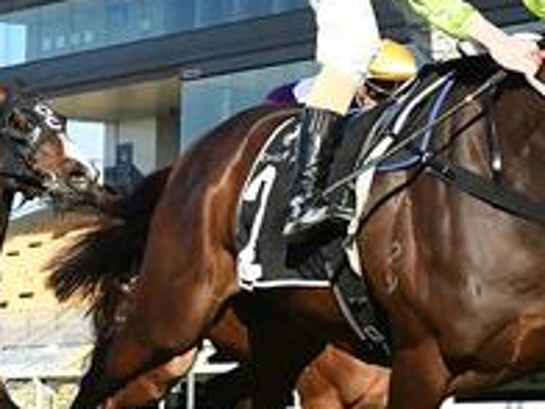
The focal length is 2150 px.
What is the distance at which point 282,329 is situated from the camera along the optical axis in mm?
7029

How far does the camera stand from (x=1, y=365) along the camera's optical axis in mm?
23393

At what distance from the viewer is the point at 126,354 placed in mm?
6983

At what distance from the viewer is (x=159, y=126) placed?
36.5 metres

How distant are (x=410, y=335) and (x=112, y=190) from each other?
136 inches

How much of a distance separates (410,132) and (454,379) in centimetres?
75

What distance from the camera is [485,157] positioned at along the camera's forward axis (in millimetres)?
5911

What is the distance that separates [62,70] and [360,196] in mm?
29655

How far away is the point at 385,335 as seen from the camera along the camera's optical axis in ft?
20.7

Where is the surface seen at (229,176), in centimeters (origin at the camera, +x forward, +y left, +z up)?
(692, 14, 9)

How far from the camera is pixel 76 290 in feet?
27.9

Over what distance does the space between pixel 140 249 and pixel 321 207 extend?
2214 mm

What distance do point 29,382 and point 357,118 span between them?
15.7 metres

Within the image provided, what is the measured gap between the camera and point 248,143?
7.02 meters

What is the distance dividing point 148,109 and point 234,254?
2950 cm

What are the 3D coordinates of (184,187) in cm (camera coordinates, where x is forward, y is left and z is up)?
(708, 29, 6)

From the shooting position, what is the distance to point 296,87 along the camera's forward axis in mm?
8323

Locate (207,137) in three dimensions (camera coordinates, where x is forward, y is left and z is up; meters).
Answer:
(7.26, 0.22, 0.23)
